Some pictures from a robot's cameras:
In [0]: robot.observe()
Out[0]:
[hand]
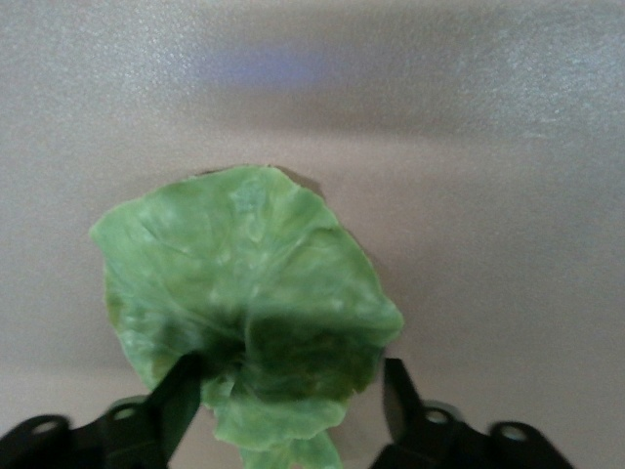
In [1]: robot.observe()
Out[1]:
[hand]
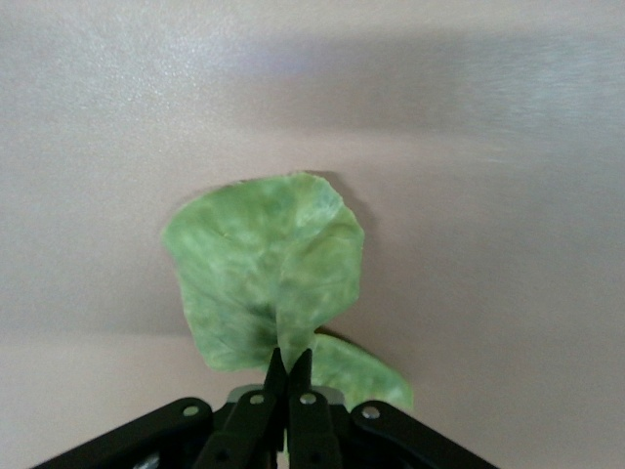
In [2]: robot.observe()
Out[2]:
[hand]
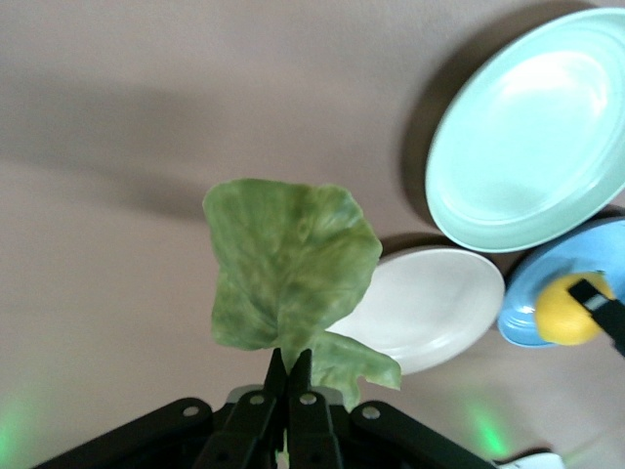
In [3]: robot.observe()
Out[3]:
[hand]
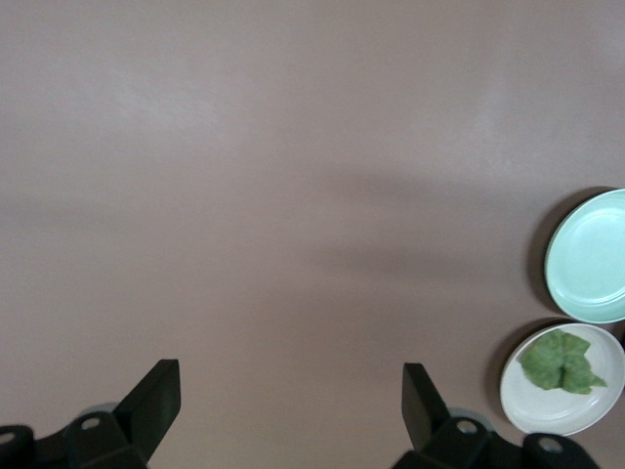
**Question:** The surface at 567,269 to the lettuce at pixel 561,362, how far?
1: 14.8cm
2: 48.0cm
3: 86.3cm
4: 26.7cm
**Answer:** 1

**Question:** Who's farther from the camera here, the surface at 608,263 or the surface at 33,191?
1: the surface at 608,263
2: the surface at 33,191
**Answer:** 1

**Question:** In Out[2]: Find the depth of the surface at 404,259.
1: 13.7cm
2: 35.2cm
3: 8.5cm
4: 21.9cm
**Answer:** 2

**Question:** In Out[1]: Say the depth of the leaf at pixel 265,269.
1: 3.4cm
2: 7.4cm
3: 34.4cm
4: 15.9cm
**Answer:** 4

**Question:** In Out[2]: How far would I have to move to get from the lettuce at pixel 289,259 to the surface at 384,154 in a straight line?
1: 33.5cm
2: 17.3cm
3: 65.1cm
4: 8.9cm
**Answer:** 2

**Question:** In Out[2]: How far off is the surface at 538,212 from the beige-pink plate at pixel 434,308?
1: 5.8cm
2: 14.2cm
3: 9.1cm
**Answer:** 2

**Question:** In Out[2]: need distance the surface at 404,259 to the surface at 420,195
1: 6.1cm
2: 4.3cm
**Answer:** 1

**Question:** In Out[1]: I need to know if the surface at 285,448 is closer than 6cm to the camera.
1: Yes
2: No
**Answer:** 2

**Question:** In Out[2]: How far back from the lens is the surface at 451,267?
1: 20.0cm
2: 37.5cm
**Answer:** 2

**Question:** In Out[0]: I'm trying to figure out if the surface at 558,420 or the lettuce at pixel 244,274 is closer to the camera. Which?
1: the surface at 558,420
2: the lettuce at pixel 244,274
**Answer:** 2

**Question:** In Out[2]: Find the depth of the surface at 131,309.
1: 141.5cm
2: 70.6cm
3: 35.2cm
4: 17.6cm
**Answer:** 3

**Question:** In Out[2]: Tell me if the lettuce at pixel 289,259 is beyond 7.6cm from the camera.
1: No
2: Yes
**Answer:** 2

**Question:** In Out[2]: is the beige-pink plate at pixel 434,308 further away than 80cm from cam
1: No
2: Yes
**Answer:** 1

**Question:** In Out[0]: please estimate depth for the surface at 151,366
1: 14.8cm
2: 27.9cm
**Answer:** 1

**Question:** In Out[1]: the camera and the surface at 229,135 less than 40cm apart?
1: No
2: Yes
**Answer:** 2

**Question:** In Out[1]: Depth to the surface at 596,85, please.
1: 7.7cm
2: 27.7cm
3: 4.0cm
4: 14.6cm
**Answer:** 4

